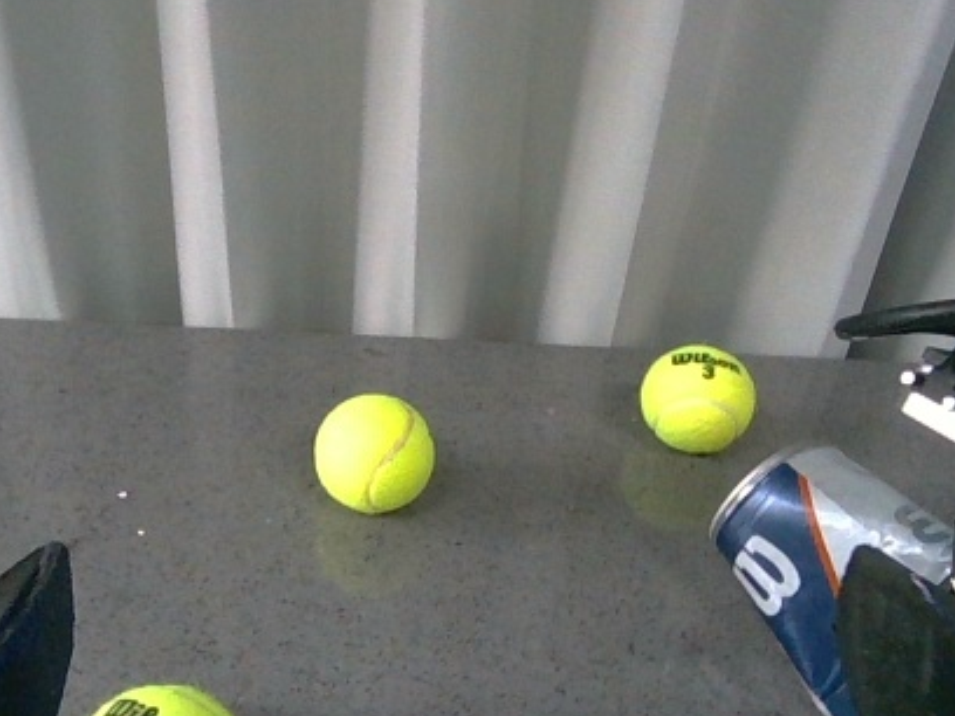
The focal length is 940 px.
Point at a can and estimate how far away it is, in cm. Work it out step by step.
Position in the image: (792, 525)
Opposite edges: (782, 641), (889, 484)
Size in the image = √((889 − 782)² + (641 − 484)²) = 190 px
Real size ≈ 7.4 cm
Depth = focal length × real size ÷ size in the image = 940 × 7.4 ÷ 190 = 36.6 cm
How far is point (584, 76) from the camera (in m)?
0.624
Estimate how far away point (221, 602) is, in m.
0.468
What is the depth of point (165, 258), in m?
0.706
